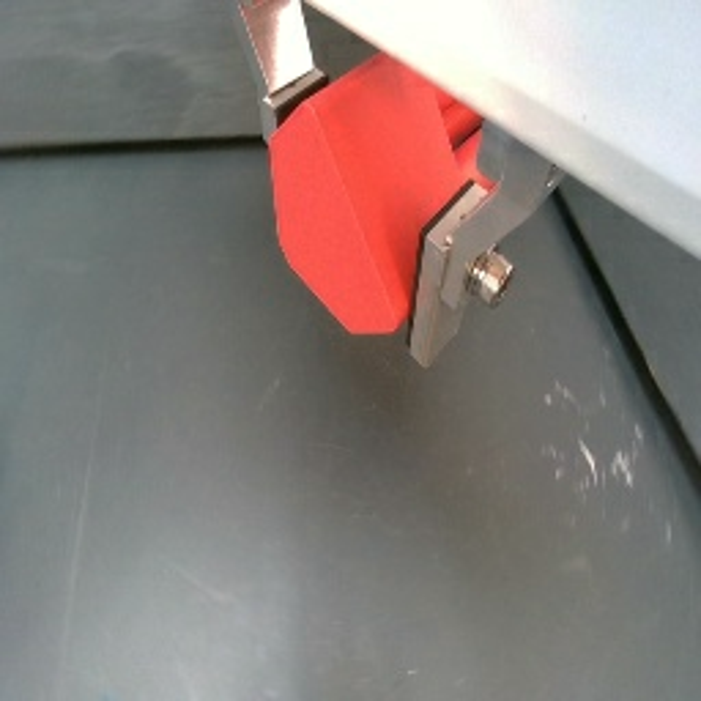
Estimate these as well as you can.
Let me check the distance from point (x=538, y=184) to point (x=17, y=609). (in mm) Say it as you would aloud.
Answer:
One hundred eighty-seven millimetres
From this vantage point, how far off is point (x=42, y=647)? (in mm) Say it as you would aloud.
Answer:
One hundred forty-one millimetres
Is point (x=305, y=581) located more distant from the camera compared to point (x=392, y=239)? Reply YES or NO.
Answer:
YES
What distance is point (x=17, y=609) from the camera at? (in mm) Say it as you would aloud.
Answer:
One hundred forty-five millimetres
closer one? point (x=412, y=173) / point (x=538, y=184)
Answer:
Point (x=538, y=184)
